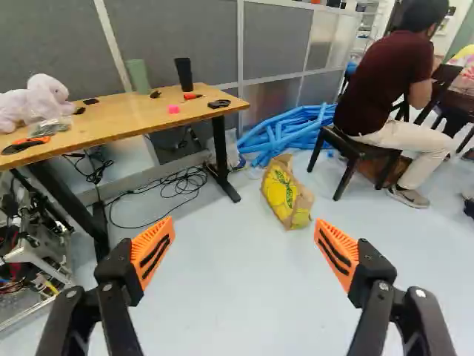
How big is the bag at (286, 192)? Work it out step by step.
True span ≈ 49.6 cm
Opposite edges: (270, 162), (304, 225)
Span in the image = √((304 − 270)² + (225 − 162)²) = 72 px
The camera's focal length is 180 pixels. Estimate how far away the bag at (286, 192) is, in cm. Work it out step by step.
Depth = focal length × true span / span in the image = 180 × 49.6 / 72 = 124.0 cm
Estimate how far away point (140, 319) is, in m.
0.811
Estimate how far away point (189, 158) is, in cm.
164.9
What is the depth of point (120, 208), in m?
1.329
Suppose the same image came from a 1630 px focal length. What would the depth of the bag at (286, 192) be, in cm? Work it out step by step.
Depth = focal length × true span / span in the image = 1630 × 49.6 / 72 = 1122.9 cm
